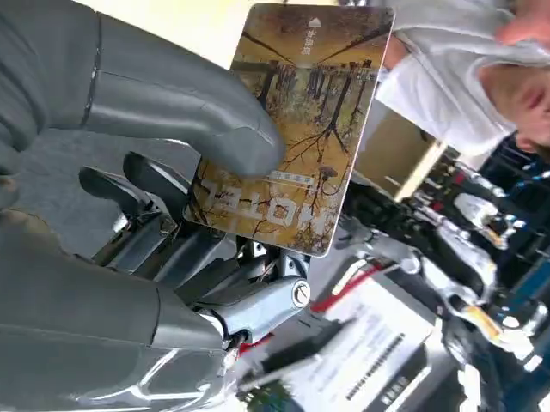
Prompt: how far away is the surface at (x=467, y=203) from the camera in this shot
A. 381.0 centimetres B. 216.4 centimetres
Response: A

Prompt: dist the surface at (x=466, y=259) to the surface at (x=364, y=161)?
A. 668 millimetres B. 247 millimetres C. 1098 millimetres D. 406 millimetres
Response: C

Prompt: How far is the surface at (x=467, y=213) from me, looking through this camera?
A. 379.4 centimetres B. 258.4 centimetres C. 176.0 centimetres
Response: A

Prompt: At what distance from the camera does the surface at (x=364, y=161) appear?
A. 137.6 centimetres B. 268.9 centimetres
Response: B

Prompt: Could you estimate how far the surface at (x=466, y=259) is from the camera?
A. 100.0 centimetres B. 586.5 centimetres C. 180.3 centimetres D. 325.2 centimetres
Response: C

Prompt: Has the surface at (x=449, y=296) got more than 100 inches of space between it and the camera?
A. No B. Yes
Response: A

